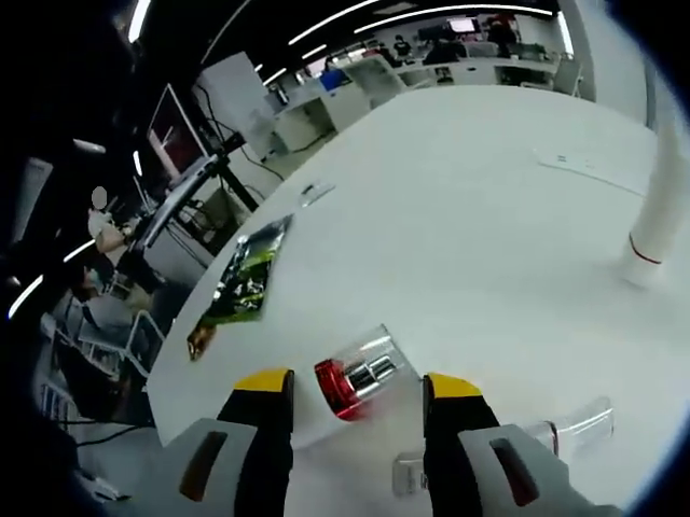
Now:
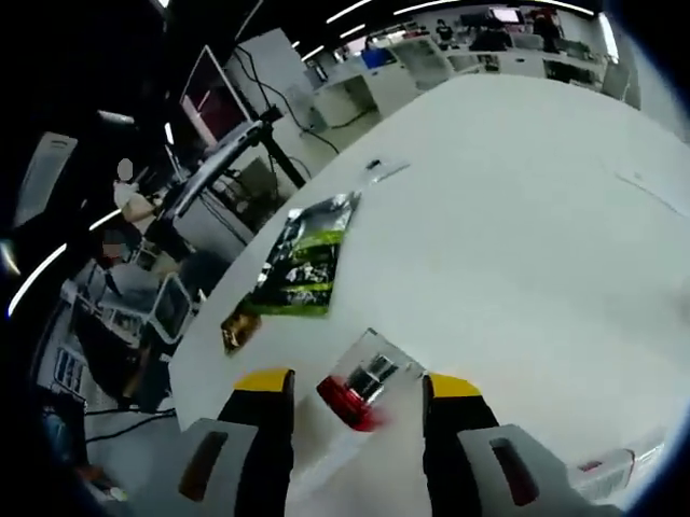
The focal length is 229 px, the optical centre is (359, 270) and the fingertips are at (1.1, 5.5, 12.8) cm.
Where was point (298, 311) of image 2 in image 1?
[242, 318]
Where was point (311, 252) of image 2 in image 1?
[252, 270]
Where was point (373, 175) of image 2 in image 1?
[306, 199]
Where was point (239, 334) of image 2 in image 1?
[200, 343]
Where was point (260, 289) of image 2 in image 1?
[215, 304]
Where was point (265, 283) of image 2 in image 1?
[219, 299]
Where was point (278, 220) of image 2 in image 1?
[230, 245]
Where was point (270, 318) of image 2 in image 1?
[223, 326]
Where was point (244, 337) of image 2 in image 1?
[203, 345]
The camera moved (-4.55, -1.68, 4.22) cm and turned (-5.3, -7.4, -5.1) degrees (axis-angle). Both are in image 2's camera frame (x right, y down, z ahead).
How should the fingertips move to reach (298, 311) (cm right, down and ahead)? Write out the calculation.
In image 1: (242, 318)
Lens distortion: too large to triangulate
Estimated depth: about 19.7 cm
Right of the camera: about -5.4 cm
Down from the camera: about 3.7 cm
From the fingertips = (right, down, depth) - fingertips = (-5.4, 3.7, 19.7) - (1.1, 5.5, 12.8) = (-6.5, -1.8, 6.9) cm
Between the fingers? no
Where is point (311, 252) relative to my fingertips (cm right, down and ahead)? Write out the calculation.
In image 1: (252, 270)
Lens distortion: too large to triangulate
Estimated depth: about 23.5 cm
Right of the camera = (x - centre x) * depth / focal length = (311 - 359) * 23.5 / 229 = -4.9 cm
Down from the camera = (y - centre y) * depth / focal length = (252 - 270) * 23.5 / 229 = -1.8 cm
From the fingertips = (right, down, depth) - fingertips = (-4.9, -1.8, 23.5) - (1.1, 5.5, 12.8) = (-6.0, -7.3, 10.7) cm
Between the fingers? no
